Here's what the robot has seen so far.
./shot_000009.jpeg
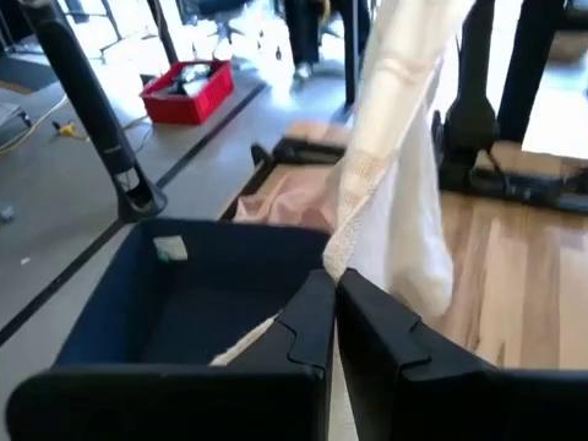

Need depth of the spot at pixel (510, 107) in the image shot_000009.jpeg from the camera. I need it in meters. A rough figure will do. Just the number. 0.9
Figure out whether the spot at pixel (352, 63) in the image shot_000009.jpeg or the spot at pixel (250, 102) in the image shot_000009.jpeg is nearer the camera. spot at pixel (352, 63) in the image shot_000009.jpeg
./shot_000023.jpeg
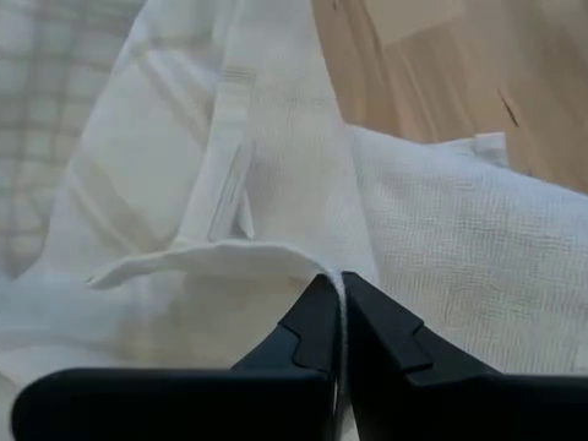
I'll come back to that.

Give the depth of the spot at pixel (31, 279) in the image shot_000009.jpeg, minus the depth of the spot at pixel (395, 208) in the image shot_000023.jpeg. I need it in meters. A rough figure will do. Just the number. 1.6
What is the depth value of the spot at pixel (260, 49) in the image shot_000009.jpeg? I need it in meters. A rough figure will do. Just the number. 3.5
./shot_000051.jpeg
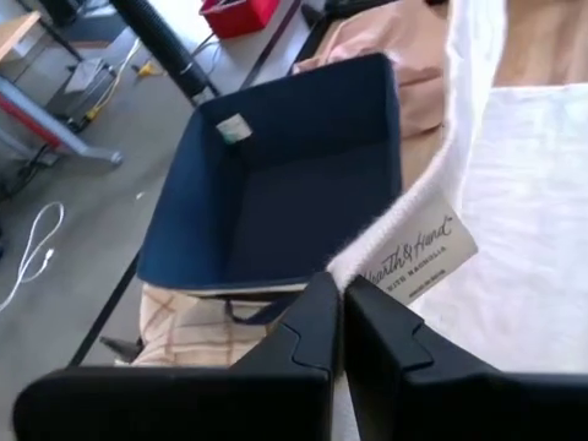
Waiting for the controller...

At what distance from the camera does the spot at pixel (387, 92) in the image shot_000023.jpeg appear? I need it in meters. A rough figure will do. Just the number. 0.2
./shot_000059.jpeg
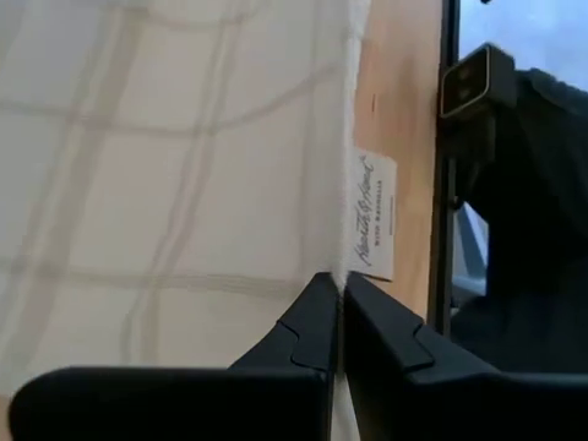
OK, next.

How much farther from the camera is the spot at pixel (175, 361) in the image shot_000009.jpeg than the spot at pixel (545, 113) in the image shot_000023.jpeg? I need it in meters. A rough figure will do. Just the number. 0.4
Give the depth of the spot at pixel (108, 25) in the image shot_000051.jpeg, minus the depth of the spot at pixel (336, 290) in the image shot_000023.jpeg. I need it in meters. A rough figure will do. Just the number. 3.5
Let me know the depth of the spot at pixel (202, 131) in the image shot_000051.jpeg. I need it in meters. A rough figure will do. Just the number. 0.6
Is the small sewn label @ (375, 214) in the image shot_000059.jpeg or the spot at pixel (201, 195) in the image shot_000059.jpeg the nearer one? spot at pixel (201, 195) in the image shot_000059.jpeg
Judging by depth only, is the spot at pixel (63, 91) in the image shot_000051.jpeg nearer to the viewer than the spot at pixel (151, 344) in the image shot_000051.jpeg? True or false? false
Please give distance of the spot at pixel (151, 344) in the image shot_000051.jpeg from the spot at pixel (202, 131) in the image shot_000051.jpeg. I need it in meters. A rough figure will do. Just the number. 0.3
